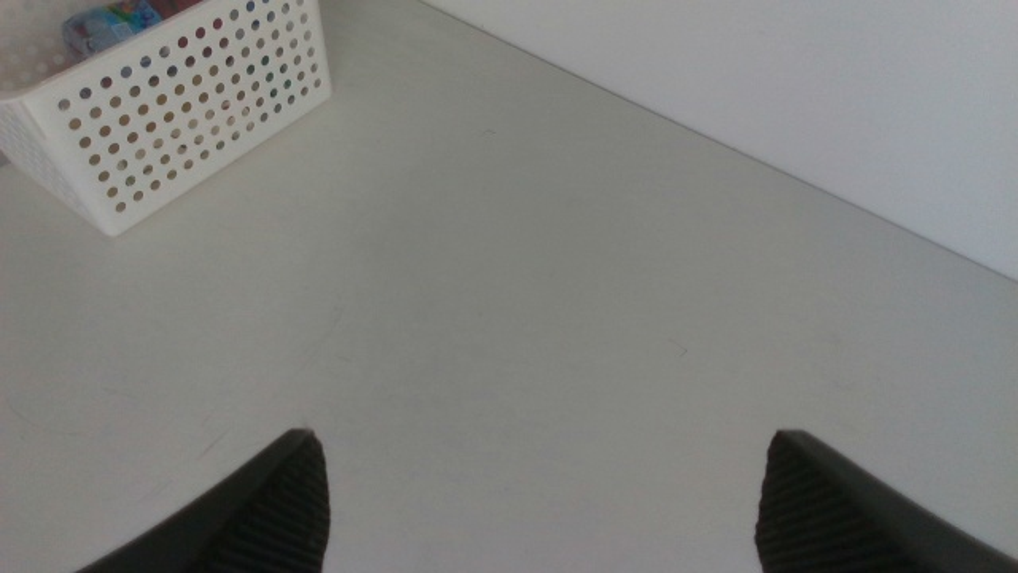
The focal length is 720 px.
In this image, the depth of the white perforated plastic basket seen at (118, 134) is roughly 20.3 in.
